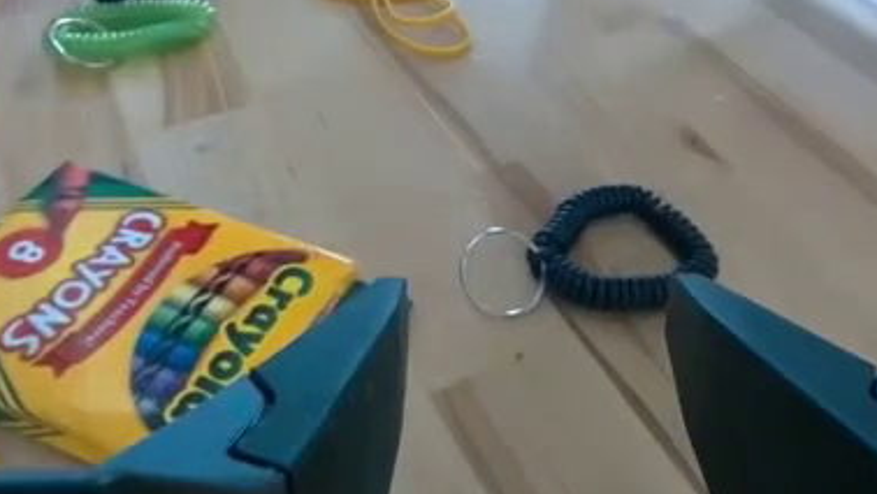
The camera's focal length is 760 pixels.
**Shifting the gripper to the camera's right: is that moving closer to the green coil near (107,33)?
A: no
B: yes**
A

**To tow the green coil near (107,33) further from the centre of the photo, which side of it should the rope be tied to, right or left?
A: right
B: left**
B

